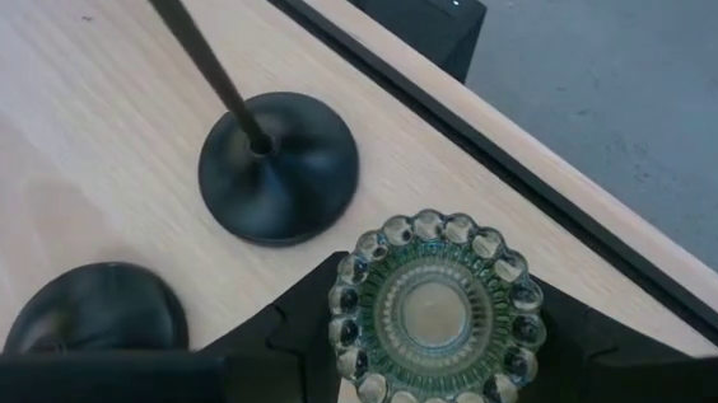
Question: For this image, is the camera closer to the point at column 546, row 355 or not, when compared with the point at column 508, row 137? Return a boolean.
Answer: true

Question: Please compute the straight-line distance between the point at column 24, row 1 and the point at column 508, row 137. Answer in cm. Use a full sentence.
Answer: Taking depth into account, the point at column 24, row 1 and the point at column 508, row 137 are 25.8 centimeters apart.

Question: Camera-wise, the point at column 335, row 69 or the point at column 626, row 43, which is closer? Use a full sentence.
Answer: Comparing the point at column 335, row 69 and the point at column 626, row 43, the smaller distance from the camera belongs to the point at column 335, row 69.

